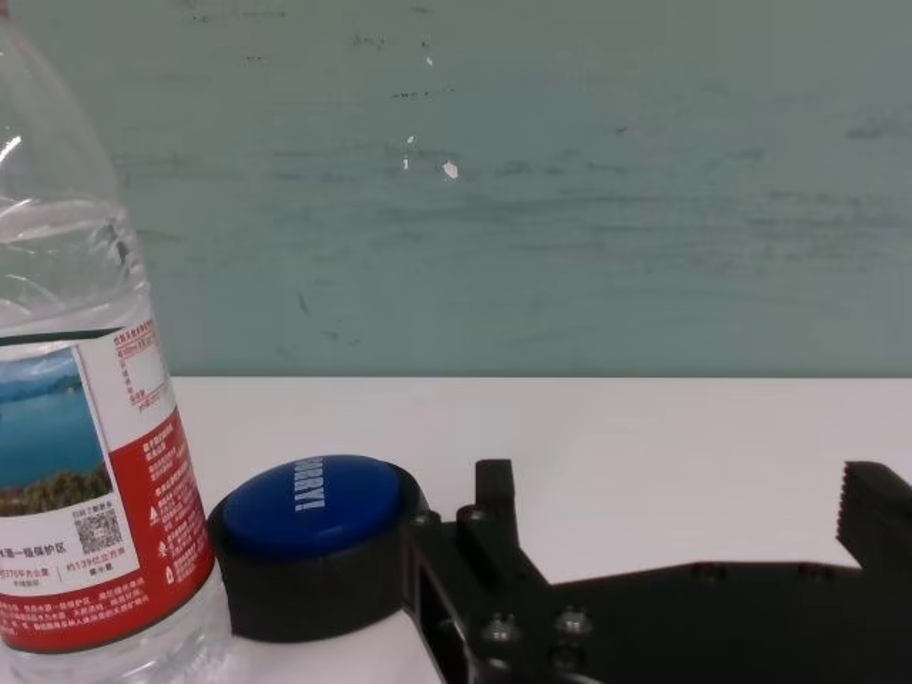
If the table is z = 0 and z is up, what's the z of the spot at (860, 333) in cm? about 2.4 centimetres
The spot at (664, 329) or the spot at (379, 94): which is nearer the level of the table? the spot at (664, 329)
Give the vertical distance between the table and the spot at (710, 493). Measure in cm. about 0.0 centimetres
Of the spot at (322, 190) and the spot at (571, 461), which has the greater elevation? the spot at (322, 190)
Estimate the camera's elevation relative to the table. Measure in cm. about 18.2 centimetres
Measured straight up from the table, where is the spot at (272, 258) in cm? about 7.6 centimetres
